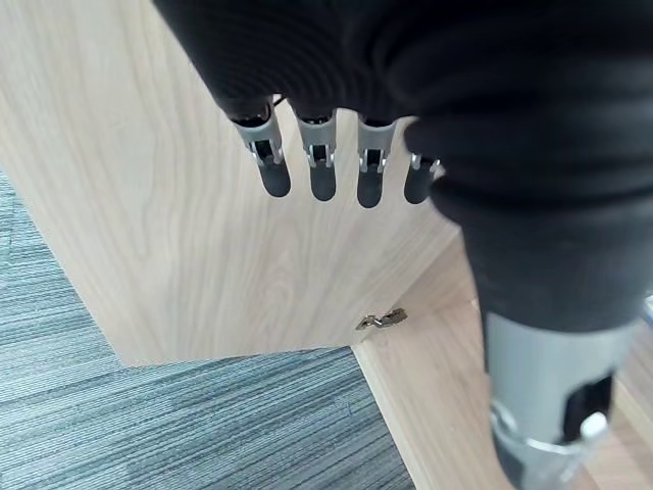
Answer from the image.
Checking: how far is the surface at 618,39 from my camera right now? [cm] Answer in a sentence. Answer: In camera coordinates, the surface at 618,39 has a depth of 4.2 centimetres.
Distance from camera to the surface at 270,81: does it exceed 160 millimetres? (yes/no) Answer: no
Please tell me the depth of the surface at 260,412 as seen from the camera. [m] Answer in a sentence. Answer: The camera is separated from the surface at 260,412 by 0.542 metres.
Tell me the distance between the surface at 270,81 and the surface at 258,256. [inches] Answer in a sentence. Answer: A straight line from the surface at 270,81 to the surface at 258,256 would be 10.3 inches long.
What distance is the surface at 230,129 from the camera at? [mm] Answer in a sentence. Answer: From the lens, the surface at 230,129 is about 204 millimetres away.
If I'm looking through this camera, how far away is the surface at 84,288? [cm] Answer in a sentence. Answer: The camera sees the surface at 84,288 at a depth of 31.7 centimetres.
